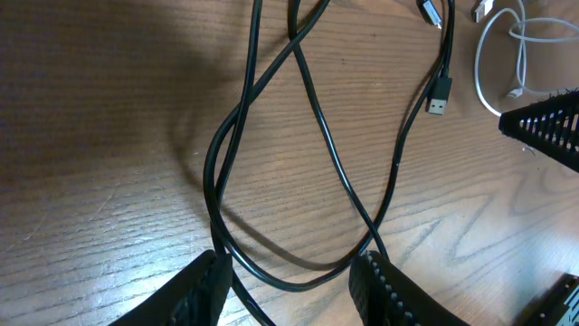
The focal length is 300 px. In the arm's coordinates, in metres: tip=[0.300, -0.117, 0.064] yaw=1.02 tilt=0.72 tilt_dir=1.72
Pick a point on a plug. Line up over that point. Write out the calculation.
Plug: pixel (439, 95)
Where the gripper would land: (214, 224)
Gap right in the picture ≈ 0.197 m
Gap up in the picture ≈ 0.090 m
Picture right, in the arm's axes = (cos(yaw), sin(yaw)) = (cos(1.02), sin(1.02)) = (0.523, 0.852)
Picture up, in the arm's axes = (-sin(yaw), cos(yaw)) = (-0.852, 0.523)
Move = gap right · picture right + gap up · picture up = 0.197 · (0.523, 0.852) + 0.090 · (-0.852, 0.523) = (0.026, 0.215) m
New position = tip + move = (0.300, -0.117) + (0.026, 0.215) = (0.326, 0.098) m
Distance to move = √(0.026² + 0.215²) = 0.217 m
Lined up before the move (within 0.02 m)? 0.217 ≥ 0.02, so no
